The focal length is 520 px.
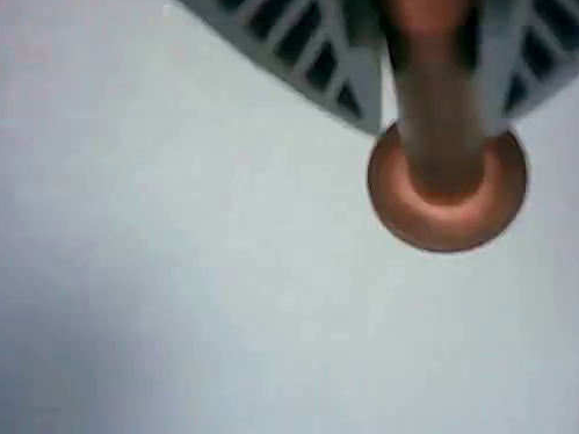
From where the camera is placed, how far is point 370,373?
0.26 meters

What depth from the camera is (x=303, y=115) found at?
0.971 ft

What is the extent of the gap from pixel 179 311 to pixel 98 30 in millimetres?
186

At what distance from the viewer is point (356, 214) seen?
0.28 metres

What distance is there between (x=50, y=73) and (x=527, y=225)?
0.958ft

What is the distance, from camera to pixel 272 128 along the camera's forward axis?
0.975ft

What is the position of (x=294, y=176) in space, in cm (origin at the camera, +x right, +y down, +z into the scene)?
(0.3, -2.2, 28.8)

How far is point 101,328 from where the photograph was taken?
283mm

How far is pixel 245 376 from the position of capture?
0.26 metres

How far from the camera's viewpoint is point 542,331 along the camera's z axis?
0.25m

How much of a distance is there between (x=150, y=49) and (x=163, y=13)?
0.03 m

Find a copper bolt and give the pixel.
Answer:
(447, 189)

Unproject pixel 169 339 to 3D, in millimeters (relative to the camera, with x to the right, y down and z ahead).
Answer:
(-63, 64, 275)

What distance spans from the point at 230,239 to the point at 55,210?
107mm

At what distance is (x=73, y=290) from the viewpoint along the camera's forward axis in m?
0.29
